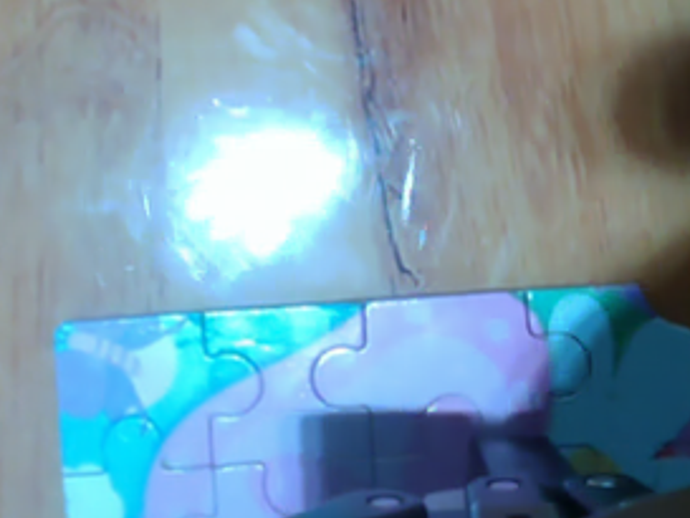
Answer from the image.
Q1. i need the depth for the puzzle at 254,415
Use inches. Round it. Number only.
A1. 9

Q2. camera to the spot at 456,170 distance pls
Use inches. Round it. Number only.
A2. 8

Q3. Find the distance between the spot at 408,31 and the camera. Use inches. Round it. Number only.
A3. 8

